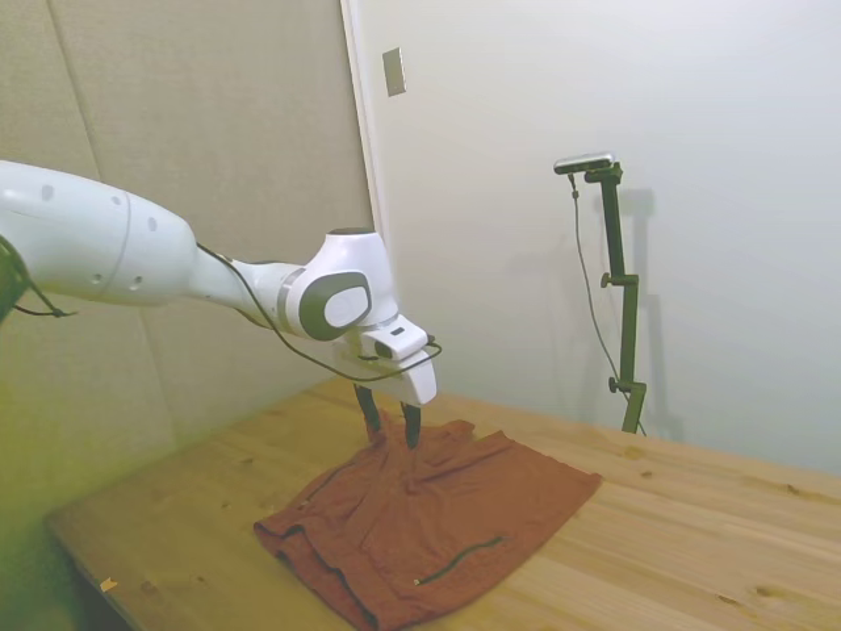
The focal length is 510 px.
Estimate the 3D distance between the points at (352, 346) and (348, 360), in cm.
8.1
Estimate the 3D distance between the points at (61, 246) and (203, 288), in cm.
21.6
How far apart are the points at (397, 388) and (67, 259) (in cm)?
44.8
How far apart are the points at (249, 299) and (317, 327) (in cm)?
12.3
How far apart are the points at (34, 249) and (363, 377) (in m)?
0.48
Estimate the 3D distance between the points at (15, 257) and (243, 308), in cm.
32.5
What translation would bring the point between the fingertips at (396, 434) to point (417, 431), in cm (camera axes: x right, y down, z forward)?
3.5, -1.3, -4.0
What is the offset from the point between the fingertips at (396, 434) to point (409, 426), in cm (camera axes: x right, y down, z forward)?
2.3, -2.6, -5.9
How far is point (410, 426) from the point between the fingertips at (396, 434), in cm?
6.9
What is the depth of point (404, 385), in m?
0.74
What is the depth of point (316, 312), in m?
0.64
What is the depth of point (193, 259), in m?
0.52
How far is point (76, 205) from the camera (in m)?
0.43
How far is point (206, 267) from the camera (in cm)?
63.6
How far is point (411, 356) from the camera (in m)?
0.73
